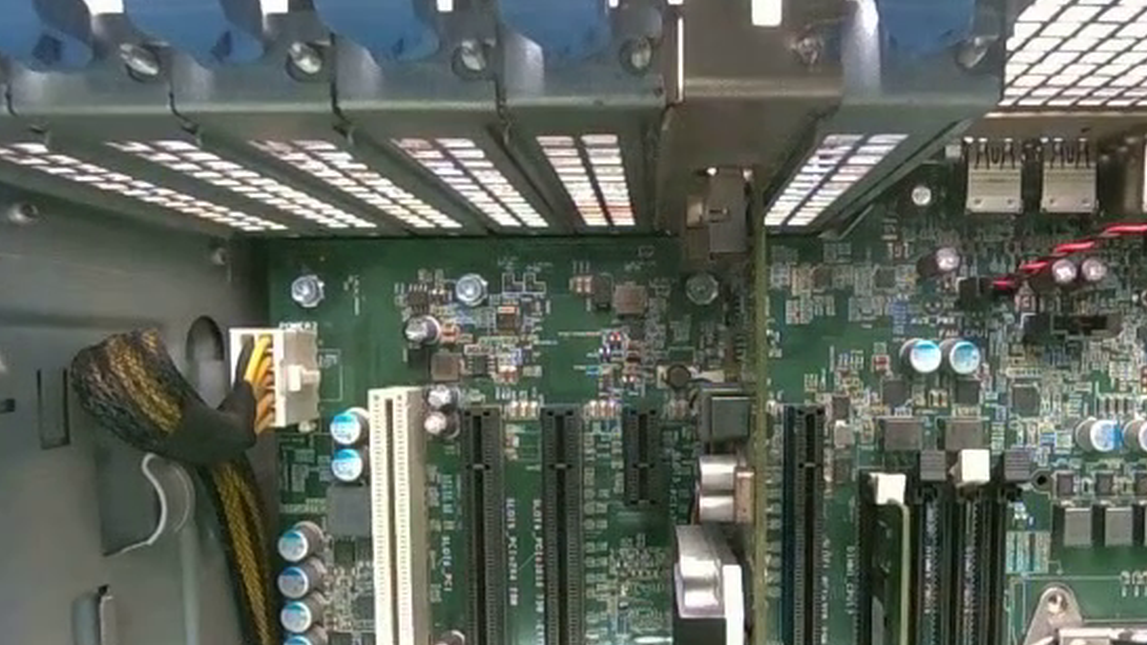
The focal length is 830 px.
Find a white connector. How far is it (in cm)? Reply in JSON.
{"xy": [295, 347], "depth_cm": 19.9}
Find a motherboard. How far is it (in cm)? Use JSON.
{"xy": [1051, 498], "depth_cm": 21.5}
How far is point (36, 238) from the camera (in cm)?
14.3
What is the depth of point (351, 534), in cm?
21.1
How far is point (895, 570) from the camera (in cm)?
19.6
